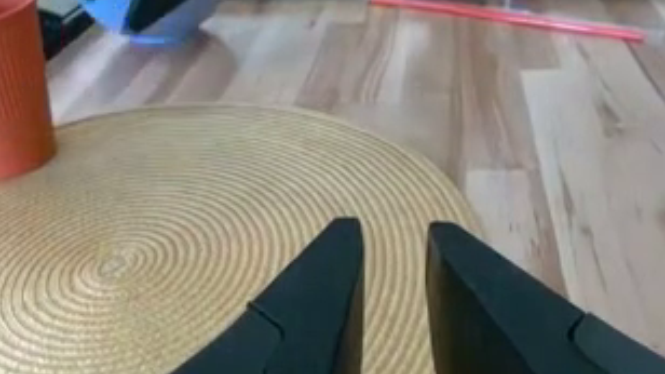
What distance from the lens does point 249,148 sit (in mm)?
477

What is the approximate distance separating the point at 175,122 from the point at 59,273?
0.563 ft

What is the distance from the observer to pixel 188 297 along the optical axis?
0.35 meters

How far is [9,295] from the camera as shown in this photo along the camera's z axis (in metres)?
0.36

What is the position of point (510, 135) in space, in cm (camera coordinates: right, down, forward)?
(12.0, -3.6, 46.9)

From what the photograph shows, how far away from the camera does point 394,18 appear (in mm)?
683

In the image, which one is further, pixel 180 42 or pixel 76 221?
pixel 180 42

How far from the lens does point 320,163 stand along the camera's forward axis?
45.4 centimetres

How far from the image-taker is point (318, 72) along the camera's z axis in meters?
0.58

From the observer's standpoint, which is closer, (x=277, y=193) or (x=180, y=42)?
(x=277, y=193)

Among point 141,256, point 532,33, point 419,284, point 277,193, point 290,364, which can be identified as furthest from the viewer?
point 532,33

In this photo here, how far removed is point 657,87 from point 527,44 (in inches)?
4.92

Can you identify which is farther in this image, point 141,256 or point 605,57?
point 605,57

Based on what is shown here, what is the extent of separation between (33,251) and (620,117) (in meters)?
0.39

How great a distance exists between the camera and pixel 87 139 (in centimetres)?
50.3

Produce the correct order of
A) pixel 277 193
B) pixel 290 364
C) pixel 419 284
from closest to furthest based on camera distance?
pixel 290 364 < pixel 419 284 < pixel 277 193

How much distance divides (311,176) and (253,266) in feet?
0.30

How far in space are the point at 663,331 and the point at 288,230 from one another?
19.4cm

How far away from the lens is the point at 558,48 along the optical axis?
0.59 metres

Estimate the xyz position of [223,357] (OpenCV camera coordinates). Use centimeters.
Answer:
(-1.0, 1.5, 6.5)

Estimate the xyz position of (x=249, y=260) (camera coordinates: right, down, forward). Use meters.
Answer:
(-0.044, 0.038, 0.374)

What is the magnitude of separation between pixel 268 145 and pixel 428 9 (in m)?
0.30

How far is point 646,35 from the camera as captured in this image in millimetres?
602
